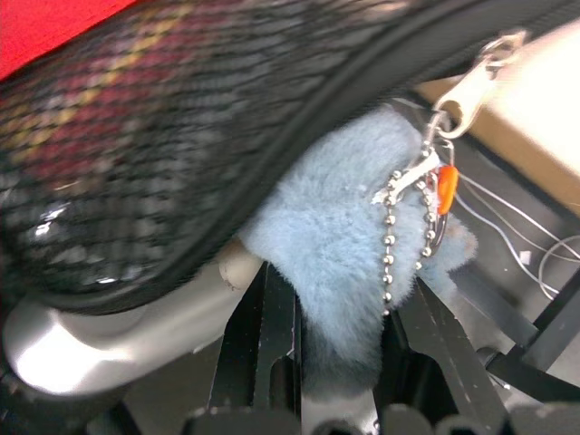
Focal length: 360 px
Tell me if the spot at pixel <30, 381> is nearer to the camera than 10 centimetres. No
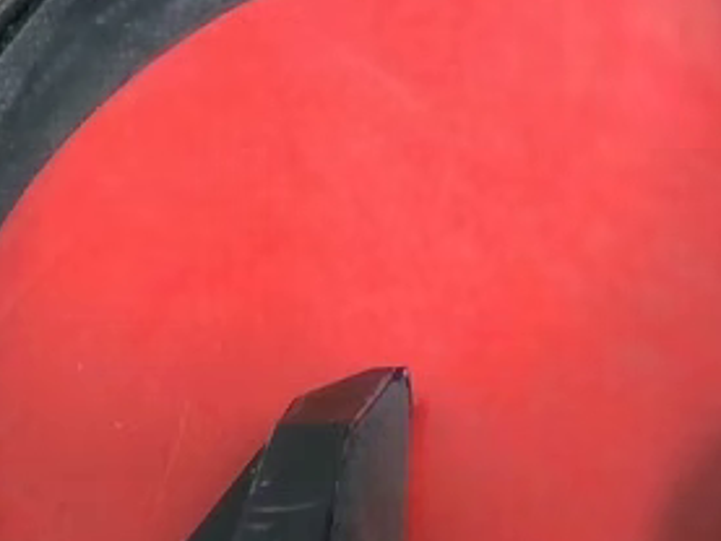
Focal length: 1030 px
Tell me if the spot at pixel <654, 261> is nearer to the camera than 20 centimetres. Yes
